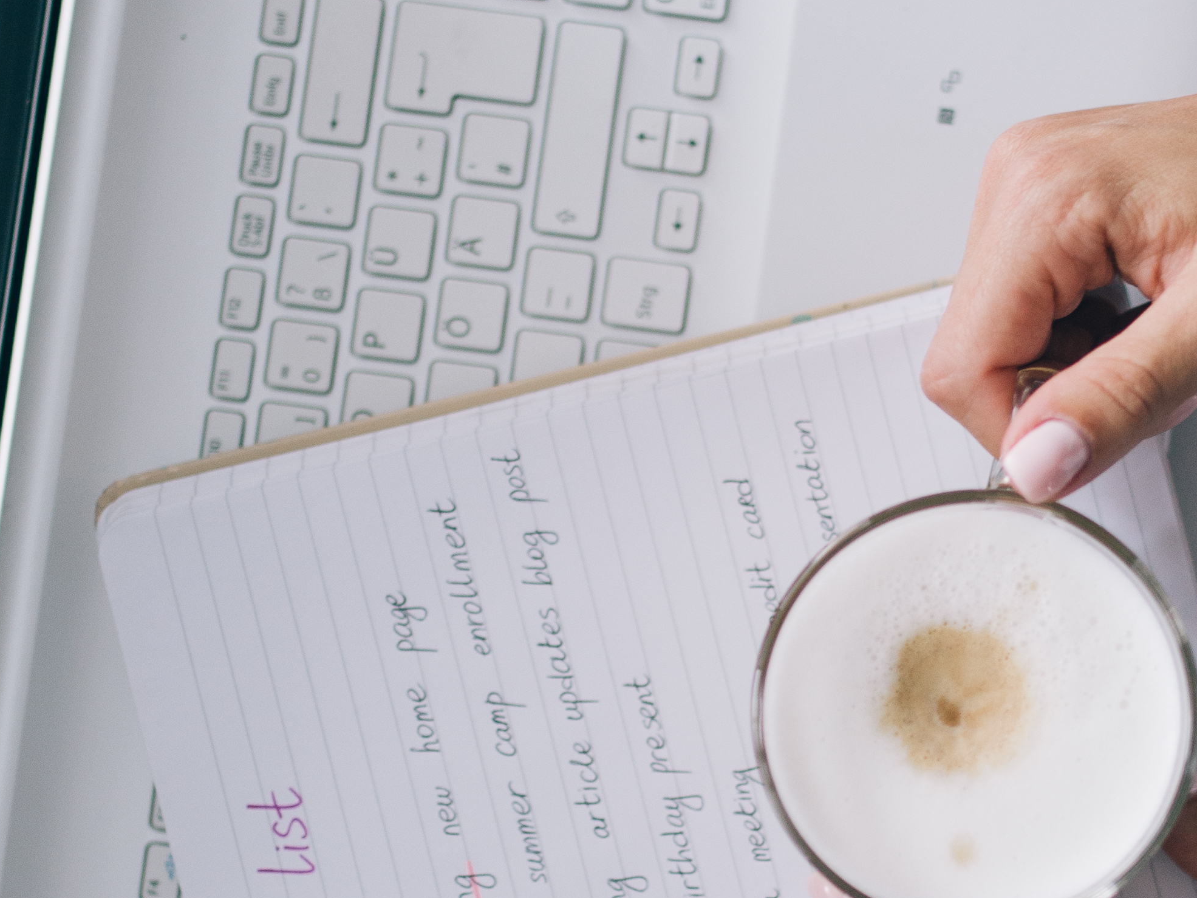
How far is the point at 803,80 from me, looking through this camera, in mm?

About 526 millimeters

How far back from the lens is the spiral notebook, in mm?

About 510 millimeters

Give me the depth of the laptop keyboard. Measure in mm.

About 530 millimeters

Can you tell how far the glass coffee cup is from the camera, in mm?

About 452 millimeters

